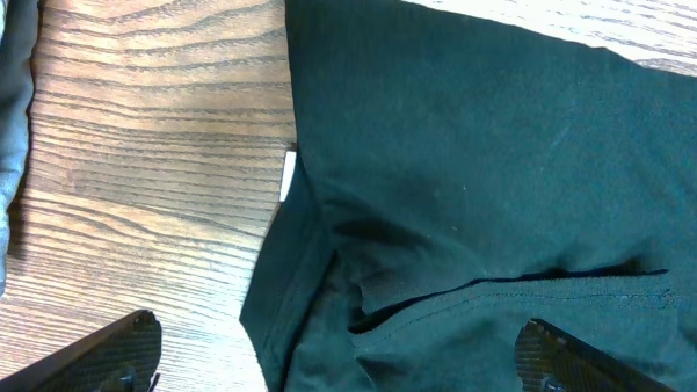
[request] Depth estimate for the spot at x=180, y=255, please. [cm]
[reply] Roughly 20.3 centimetres from the viewpoint.
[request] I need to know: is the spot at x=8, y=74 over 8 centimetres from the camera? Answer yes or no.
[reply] yes
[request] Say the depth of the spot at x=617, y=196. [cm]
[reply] About 17.7 centimetres from the camera.
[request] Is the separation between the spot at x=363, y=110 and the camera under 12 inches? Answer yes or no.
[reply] yes
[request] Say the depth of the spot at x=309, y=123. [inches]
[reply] 6.7 inches, roughly.
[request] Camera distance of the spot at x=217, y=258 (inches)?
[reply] The depth is 8.0 inches.
